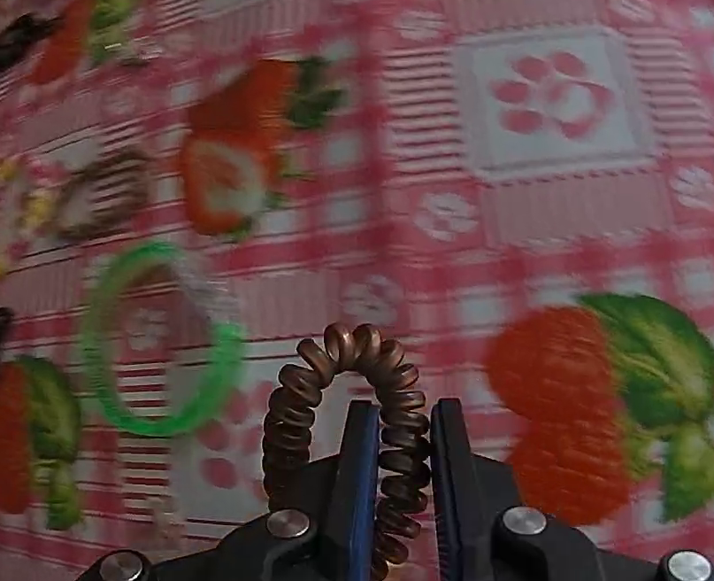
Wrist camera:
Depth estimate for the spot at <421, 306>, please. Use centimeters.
approximately 19.0 cm

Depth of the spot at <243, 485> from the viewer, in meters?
approximately 0.191 m

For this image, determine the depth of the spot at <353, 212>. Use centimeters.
approximately 20.6 cm

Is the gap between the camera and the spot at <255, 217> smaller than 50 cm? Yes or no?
yes

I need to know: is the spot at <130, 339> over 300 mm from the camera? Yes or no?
no

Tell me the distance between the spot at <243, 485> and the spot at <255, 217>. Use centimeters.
approximately 10.5 cm

